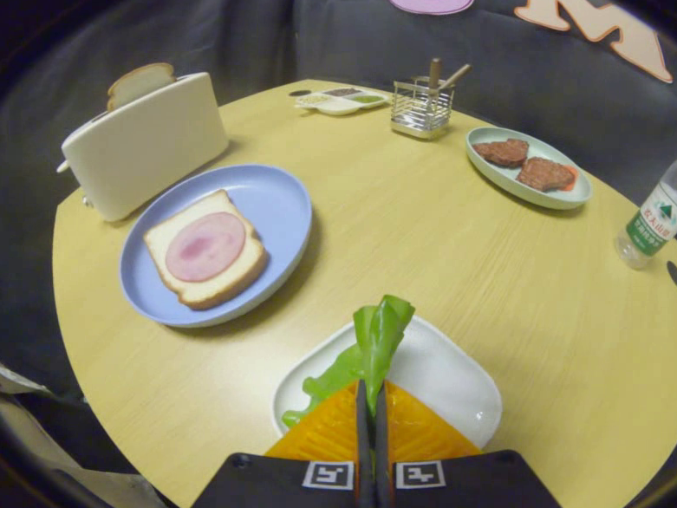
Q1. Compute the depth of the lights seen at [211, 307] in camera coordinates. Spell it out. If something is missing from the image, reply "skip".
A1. skip

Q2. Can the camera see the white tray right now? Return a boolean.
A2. true

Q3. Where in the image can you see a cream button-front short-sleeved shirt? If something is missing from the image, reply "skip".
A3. skip

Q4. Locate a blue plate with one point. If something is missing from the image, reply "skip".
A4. [274, 205]

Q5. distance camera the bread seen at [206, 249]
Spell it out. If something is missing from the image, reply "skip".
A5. twenty-four centimetres

